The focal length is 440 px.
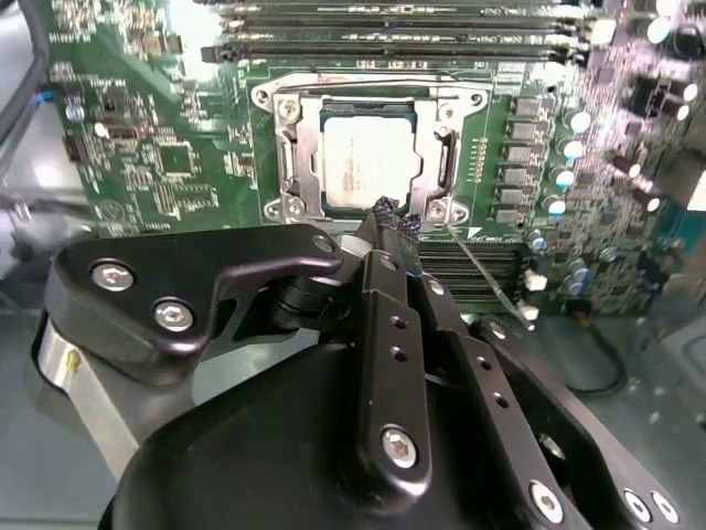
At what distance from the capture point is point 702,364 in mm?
179

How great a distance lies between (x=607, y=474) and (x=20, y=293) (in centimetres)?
30.0

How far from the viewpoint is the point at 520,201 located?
0.21 m

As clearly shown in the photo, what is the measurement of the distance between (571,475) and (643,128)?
173mm

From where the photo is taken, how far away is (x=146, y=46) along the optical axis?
18.2 centimetres

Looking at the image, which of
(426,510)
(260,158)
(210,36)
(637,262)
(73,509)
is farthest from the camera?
(637,262)

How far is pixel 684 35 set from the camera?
170mm

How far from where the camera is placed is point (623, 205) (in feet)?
0.70

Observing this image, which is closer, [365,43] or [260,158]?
[365,43]

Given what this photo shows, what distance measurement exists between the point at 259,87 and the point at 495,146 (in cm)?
10.9

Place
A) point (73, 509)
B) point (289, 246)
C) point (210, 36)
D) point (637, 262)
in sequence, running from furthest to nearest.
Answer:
point (637, 262)
point (210, 36)
point (73, 509)
point (289, 246)

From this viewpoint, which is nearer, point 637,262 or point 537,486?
point 537,486

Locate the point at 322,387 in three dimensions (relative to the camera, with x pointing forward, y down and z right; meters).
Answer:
(0.076, 0.022, -0.005)

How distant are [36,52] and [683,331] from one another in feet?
0.98

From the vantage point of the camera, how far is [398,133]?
0.19 meters

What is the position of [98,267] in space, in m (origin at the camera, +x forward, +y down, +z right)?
(0.072, 0.001, -0.042)

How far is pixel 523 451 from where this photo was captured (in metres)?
0.07

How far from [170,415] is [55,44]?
0.19 m

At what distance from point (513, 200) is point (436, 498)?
0.558 ft

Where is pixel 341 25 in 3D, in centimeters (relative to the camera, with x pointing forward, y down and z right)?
(17.5, -9.5, -0.4)

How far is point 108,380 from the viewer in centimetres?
6.8

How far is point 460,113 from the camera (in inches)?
7.54

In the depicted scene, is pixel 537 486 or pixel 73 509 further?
pixel 73 509
